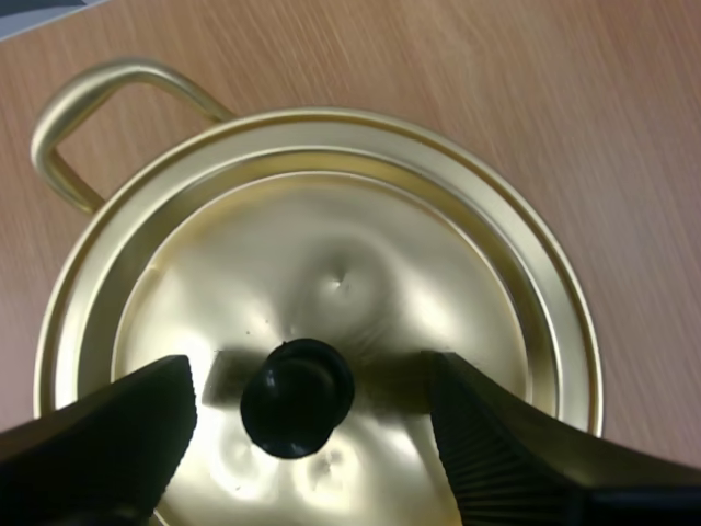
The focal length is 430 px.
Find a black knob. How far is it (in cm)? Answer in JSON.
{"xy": [298, 397], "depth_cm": 11.2}
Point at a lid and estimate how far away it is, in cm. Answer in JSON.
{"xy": [344, 229], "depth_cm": 13.9}
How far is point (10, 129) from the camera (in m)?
0.214
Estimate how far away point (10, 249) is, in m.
0.212
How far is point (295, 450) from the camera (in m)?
0.109
